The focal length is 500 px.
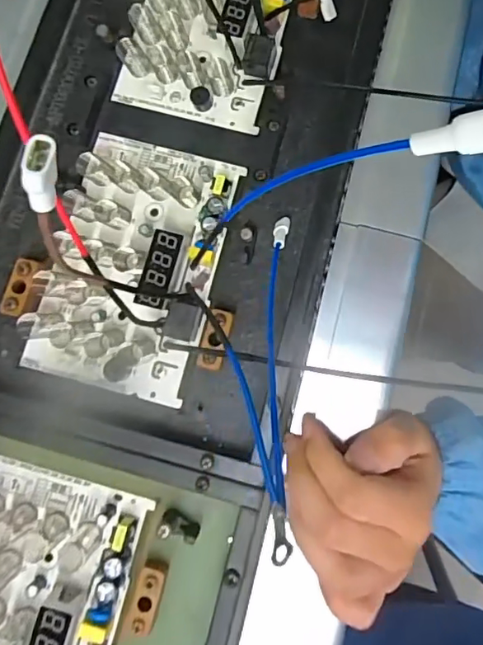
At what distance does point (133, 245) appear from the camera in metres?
0.29

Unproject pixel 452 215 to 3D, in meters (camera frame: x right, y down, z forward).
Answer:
(0.217, -0.112, 0.480)

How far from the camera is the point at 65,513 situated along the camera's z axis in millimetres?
300

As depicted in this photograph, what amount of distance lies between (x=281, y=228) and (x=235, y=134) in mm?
66

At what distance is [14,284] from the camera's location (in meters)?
0.29

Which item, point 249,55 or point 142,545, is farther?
point 142,545

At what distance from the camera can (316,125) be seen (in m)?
0.28

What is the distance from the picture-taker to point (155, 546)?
291mm

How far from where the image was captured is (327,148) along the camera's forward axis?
0.898 ft

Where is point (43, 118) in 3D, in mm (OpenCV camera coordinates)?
(-118, -125, 292)

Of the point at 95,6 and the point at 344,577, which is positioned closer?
the point at 344,577

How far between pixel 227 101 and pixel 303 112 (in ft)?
0.15

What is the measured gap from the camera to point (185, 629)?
30.0 centimetres

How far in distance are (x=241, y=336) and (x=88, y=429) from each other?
91 mm

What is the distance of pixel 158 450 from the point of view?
285mm

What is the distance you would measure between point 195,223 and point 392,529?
18.1cm

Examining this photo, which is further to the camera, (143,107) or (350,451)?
(143,107)

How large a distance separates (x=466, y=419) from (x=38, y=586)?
0.25m

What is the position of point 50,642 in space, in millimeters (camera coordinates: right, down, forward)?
(-84, 139, 284)

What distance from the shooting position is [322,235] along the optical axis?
0.28 m

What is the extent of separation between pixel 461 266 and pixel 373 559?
0.31 m
